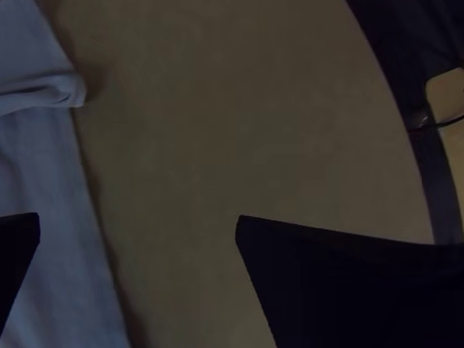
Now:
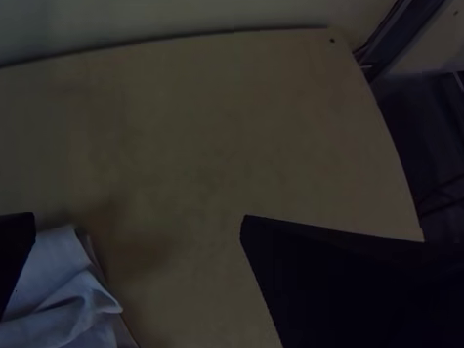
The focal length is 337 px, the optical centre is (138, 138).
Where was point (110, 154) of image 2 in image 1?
out of view
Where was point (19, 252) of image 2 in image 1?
on the gripper
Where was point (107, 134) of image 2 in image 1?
out of view
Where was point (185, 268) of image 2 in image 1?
[115, 11]
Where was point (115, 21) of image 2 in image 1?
out of view
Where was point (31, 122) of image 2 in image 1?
out of view
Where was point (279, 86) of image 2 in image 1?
out of view
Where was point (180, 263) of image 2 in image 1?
[111, 8]
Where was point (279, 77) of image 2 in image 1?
out of view
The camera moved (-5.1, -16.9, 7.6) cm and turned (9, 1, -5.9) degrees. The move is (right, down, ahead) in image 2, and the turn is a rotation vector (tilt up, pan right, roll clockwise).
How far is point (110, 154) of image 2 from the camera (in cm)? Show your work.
In image 1: out of view, so can't triangulate
Depth: about 26.9 cm
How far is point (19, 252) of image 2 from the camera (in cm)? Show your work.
In image 1: it moves with the camera, so can't triangulate
Depth: about 9.4 cm
